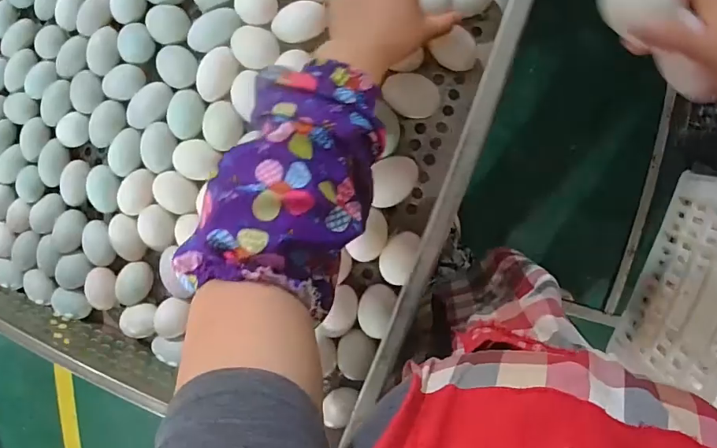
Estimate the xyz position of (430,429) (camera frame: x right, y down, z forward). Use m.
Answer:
(0.035, 0.099, 0.218)

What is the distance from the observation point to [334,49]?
14.89 inches

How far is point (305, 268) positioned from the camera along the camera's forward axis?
12.80 inches

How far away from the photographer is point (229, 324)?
262 millimetres

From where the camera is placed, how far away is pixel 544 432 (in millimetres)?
213

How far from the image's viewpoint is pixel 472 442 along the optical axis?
210mm

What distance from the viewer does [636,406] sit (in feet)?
0.762

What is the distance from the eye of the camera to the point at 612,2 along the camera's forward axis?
0.786 feet

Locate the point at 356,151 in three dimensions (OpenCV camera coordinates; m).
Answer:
(-0.001, -0.053, 0.353)

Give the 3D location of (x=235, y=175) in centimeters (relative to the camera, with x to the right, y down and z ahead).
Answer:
(-8.4, -3.5, 32.6)

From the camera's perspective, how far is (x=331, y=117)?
0.335m

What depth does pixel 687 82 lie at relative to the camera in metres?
0.244
